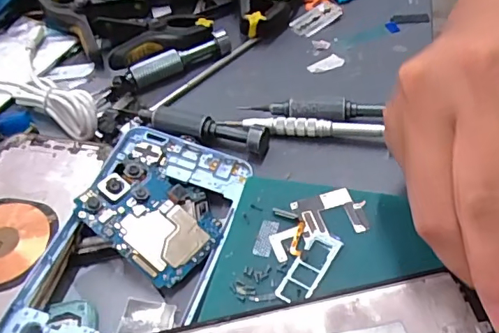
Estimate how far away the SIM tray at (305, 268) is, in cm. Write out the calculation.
Edge pixels: (329, 235), (287, 303)
True span ≈ 3.7 cm
Span in pixels = √((329 − 287)² + (303 − 235)²) = 80 px
Focal length ≈ 500 px
Depth = focal length × true span / span in pixels = 500 × 3.7 / 80 = 23.1 cm
